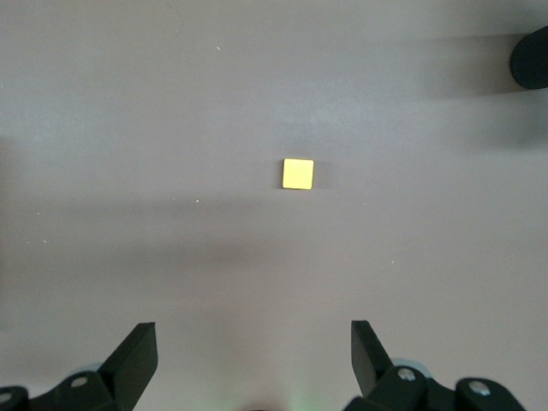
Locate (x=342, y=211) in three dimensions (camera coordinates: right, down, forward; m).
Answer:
(0.126, 0.010, 0.626)

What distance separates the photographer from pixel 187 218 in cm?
63.1

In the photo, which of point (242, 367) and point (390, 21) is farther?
point (242, 367)

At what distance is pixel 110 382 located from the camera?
0.372 ft

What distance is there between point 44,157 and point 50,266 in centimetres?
21.4

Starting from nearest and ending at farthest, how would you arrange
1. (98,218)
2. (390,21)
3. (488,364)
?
1. (390,21)
2. (98,218)
3. (488,364)

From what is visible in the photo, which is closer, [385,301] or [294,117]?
[294,117]

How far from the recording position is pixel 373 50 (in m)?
0.578

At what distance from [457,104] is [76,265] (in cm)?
78.1

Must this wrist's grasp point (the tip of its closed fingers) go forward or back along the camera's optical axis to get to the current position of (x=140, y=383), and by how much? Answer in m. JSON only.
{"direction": "back", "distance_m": 0.034}

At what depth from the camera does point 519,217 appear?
2.043ft

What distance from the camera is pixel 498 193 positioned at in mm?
616

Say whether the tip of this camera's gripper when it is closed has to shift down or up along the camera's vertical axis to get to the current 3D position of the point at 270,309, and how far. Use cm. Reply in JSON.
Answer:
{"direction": "down", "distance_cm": 14.5}

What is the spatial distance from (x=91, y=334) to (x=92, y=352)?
41mm

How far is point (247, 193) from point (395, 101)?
12.39 inches

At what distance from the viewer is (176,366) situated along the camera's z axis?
683mm

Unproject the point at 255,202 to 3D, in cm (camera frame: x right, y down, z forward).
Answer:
(-3.9, -0.8, 62.5)

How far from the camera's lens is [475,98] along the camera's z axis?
58.8 centimetres

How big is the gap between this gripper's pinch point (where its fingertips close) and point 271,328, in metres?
0.536

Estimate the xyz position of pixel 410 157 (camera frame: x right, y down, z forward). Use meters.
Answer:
(0.247, -0.091, 0.607)

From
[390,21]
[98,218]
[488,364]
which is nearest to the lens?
[390,21]

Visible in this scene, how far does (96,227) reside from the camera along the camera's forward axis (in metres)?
0.636

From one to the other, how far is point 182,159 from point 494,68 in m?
0.581

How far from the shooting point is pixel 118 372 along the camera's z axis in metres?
0.114

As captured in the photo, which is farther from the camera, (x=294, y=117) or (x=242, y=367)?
(x=242, y=367)

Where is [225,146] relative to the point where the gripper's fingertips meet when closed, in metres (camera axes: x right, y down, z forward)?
(-0.082, -0.170, 0.445)

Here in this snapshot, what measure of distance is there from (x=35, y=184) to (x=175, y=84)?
32.9 cm
